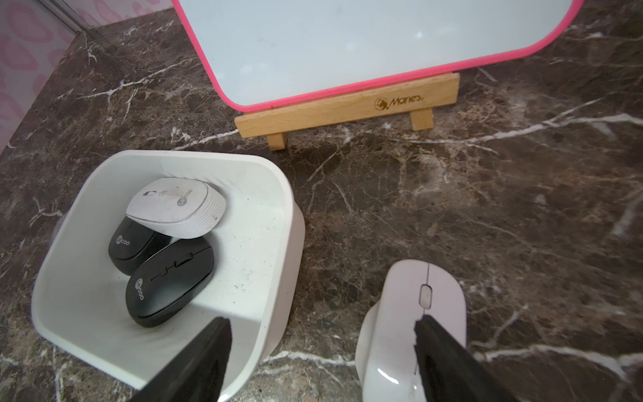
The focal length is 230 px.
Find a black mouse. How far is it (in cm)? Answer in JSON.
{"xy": [170, 278], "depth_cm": 21.3}
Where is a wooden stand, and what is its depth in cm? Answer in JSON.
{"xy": [416, 95], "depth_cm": 17.6}
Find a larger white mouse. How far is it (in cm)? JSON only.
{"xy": [420, 290], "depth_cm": 16.1}
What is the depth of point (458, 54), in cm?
17.2
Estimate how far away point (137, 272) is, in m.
0.225
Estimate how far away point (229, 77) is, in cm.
20.6
